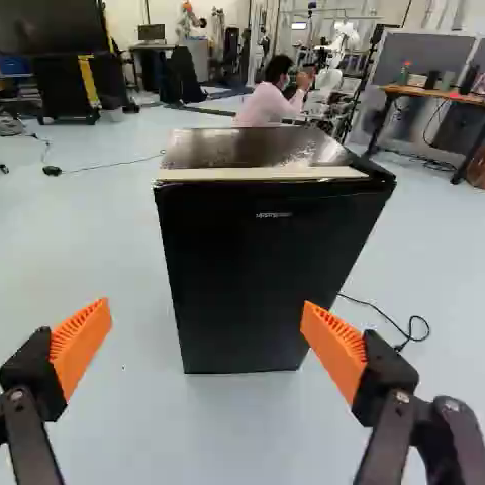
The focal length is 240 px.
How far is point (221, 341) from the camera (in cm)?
80.0
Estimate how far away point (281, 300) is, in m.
0.671
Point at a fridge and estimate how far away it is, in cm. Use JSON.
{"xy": [260, 262], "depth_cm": 57.0}
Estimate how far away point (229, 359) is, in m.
0.880
